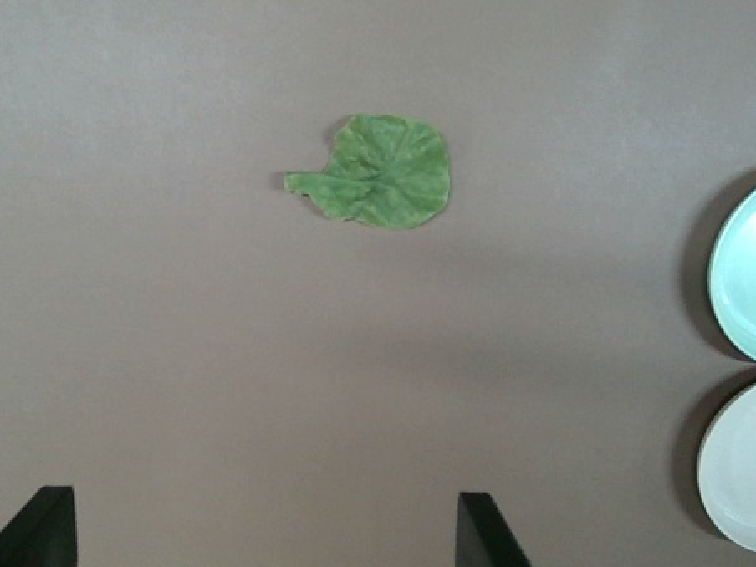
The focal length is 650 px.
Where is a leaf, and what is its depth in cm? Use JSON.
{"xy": [387, 179], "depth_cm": 59.7}
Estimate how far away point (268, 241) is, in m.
0.611
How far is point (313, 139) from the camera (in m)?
0.594
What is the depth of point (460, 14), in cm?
57.5
